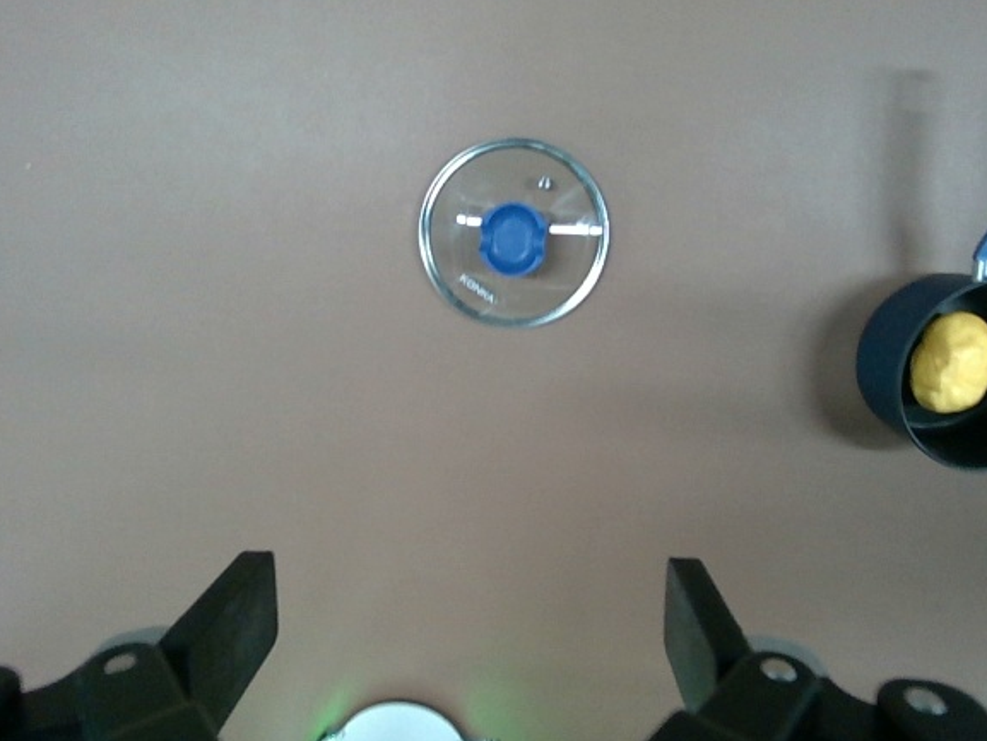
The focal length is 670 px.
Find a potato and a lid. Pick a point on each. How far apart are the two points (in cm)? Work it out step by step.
Potato: pixel (953, 356), depth ≈ 57.0 cm
Lid: pixel (515, 233), depth ≈ 55.8 cm
Difference in the image plane ≈ 39.4 cm
Depth difference = 57.0 − 55.8 = 1.2 cm
Distance = √(difference in the image plane² + depth difference²) = √(39.4² + 1.2²) = 39.4 cm
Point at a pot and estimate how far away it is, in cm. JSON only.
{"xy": [902, 375], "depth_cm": 56.2}
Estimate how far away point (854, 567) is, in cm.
68.5
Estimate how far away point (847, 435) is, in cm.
65.4
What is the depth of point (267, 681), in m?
0.715
